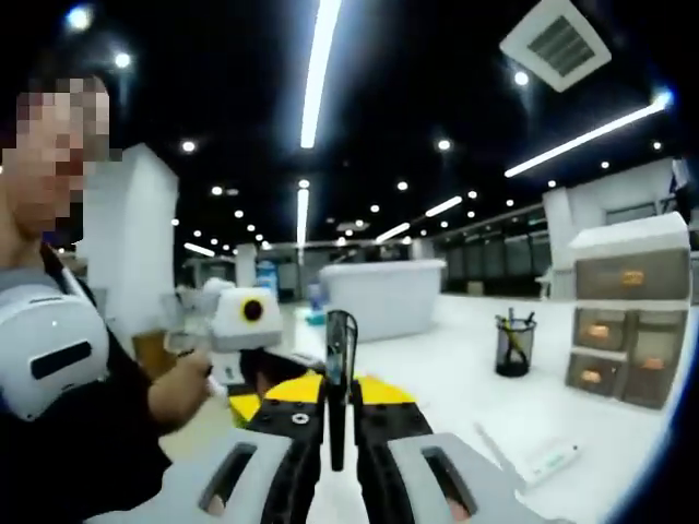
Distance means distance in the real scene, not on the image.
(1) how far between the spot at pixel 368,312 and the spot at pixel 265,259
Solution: 586.3 cm
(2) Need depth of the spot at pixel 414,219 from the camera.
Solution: 542.9 cm
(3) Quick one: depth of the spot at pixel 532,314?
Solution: 33.1 cm
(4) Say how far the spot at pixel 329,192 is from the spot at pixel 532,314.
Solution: 455.4 cm
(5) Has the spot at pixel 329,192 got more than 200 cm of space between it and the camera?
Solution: yes
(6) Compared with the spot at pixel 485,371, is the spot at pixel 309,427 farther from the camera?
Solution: no
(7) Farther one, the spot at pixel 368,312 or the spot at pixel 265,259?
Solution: the spot at pixel 265,259
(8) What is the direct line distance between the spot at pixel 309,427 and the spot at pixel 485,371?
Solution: 44.3 cm
